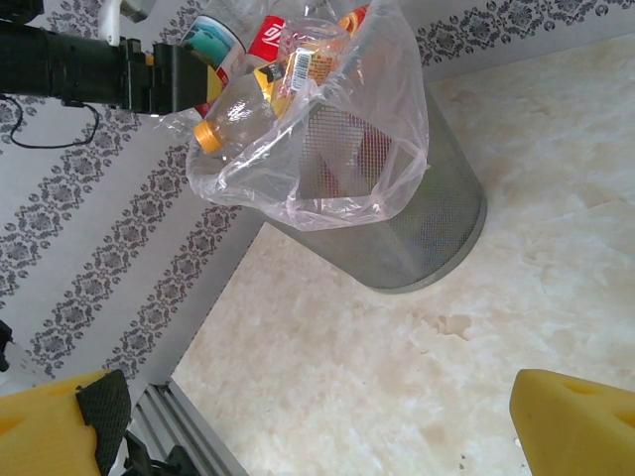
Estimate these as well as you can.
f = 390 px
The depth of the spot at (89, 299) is 73 cm.
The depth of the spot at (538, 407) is 8 cm.
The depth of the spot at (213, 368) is 69 cm.
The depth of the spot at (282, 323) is 63 cm.
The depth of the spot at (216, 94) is 39 cm.
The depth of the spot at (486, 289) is 43 cm.
